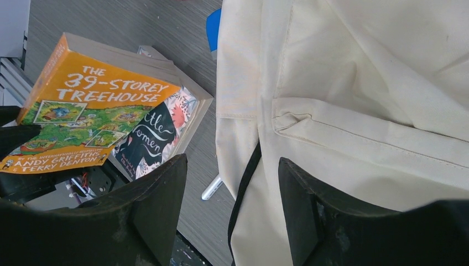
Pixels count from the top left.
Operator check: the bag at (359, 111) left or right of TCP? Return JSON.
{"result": "right"}
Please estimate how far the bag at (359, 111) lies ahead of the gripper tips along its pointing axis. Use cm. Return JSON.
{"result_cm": 7.1}
